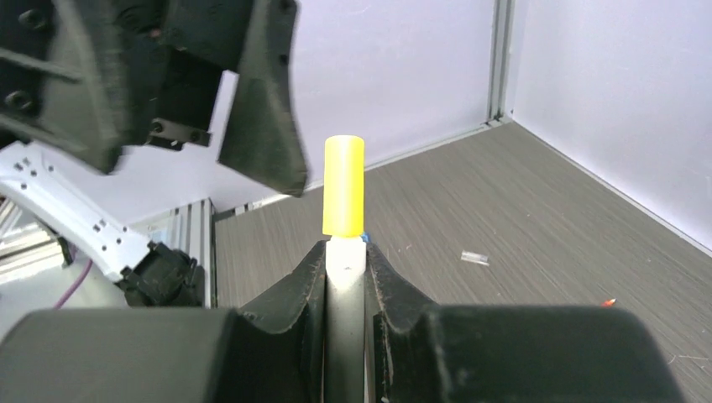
What's the depth of the surface at (555, 213) in this frame (inches)? Round it. Format: JSON
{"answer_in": 24}
Ranking the surface at (147, 87) and the surface at (604, 154) by distance from the camera, which comes out farther? Format: JSON
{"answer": "surface at (604, 154)"}
How far does the camera sit from the surface at (594, 248) (inches)? Round it. Format: JSON
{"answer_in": 22}
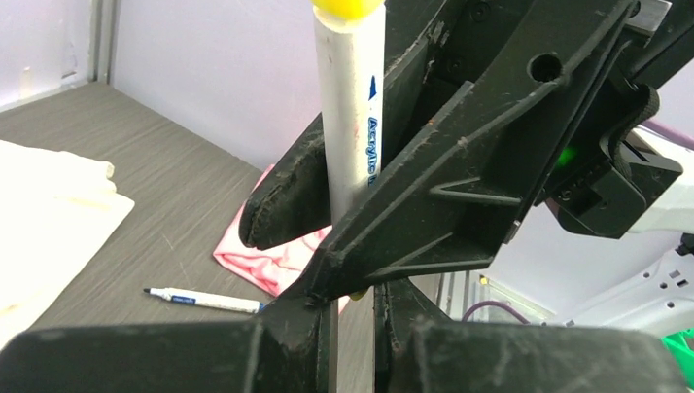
What's the depth of the surface at (147, 133) in this frame (inches)? Round it. Format: JSON
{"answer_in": 28}
Ranking the surface at (613, 135) and the surface at (87, 37) by distance from the camera, which comes out farther? Format: JSON
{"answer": "surface at (87, 37)"}
How far does the camera sit from the surface at (522, 251) (inches)? Round it. Format: JSON
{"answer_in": 29}
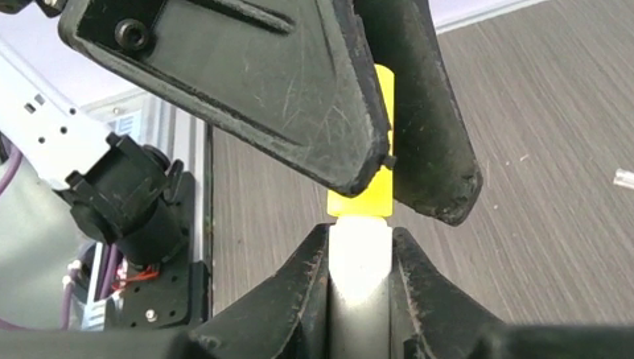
What's the depth of the surface at (182, 221) in this frame (inches)? Round it. Format: JSON
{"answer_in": 25}
Ranking the surface at (473, 29) and the surface at (632, 350) by distance from the camera, which comes out farther? Format: JSON
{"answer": "surface at (473, 29)"}
How far does the camera sit from the surface at (443, 122) (inches)? Round it. Format: JSON
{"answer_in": 5}
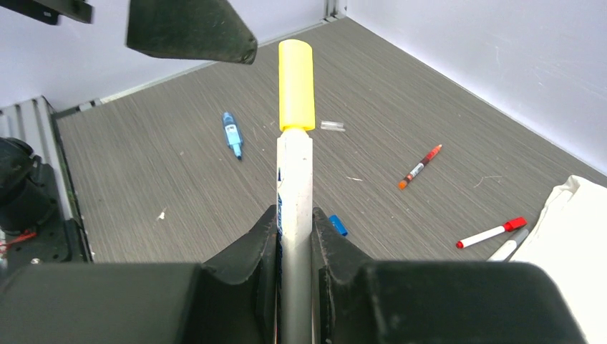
What's the depth of the surface at (515, 124) in this frame (inches)? Round it. Format: JSON
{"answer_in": 22}
Ranking the surface at (83, 84) and the surface at (565, 68) by distance from the camera, which comes out farther? Format: JSON
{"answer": "surface at (83, 84)"}
How far does the camera sit from the surface at (94, 59) (inches)? Round it. Format: JSON
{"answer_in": 25}
